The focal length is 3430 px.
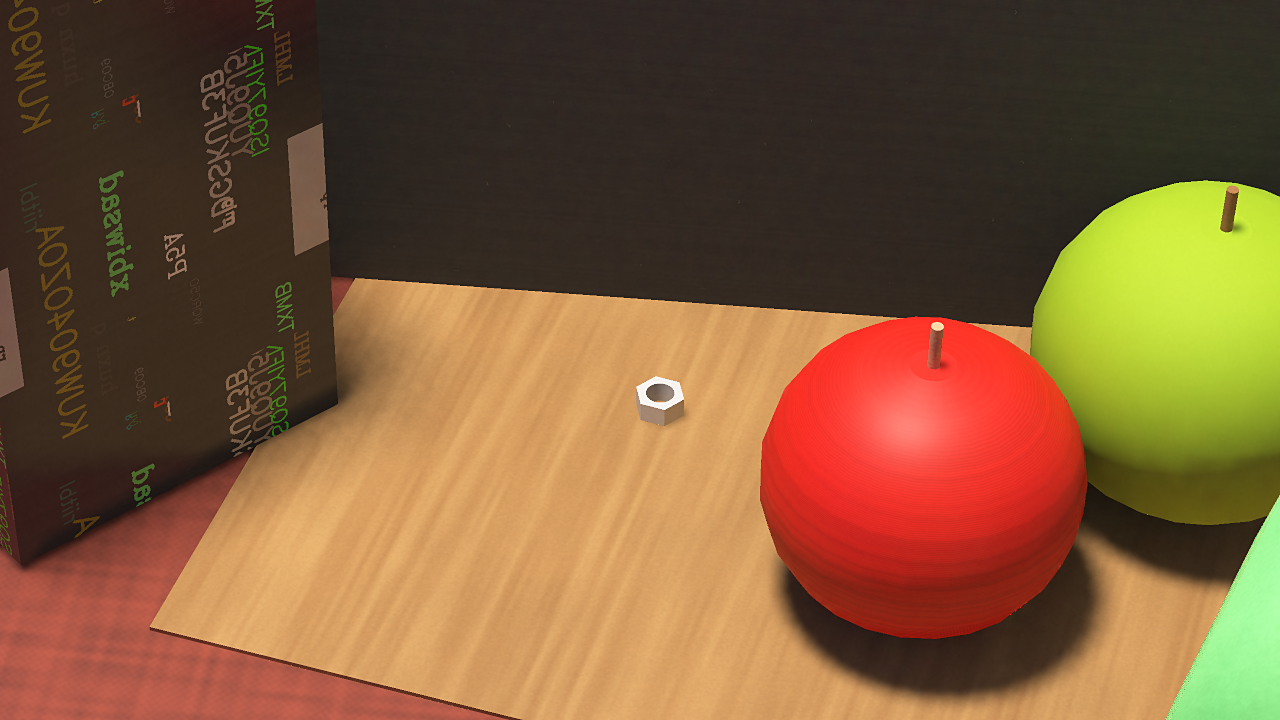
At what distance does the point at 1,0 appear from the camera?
24.75 inches

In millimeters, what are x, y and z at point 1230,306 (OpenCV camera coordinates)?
(118, -11, 687)

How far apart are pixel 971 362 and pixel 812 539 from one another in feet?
0.154

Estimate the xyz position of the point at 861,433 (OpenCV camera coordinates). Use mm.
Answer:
(43, 14, 669)

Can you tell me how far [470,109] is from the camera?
75.1 cm

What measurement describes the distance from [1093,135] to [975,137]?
0.083 ft

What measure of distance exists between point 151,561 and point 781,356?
149 mm

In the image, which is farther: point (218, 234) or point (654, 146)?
point (654, 146)

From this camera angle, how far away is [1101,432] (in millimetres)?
700

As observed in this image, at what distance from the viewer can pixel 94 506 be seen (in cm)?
72.0

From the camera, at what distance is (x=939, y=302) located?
30.53 inches

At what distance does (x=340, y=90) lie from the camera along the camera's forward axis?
751 mm

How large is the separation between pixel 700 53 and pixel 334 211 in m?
0.096

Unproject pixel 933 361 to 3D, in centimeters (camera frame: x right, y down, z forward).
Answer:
(5.8, 0.0, 67.4)

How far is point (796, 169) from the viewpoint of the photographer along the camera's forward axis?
0.754 m

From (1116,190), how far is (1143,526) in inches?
2.96

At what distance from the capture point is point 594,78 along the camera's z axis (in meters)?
0.743

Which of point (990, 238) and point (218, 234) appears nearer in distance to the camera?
point (218, 234)

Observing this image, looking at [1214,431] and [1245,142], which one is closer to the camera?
[1214,431]

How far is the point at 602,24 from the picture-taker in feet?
2.405

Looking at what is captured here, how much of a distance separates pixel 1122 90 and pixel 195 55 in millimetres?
200
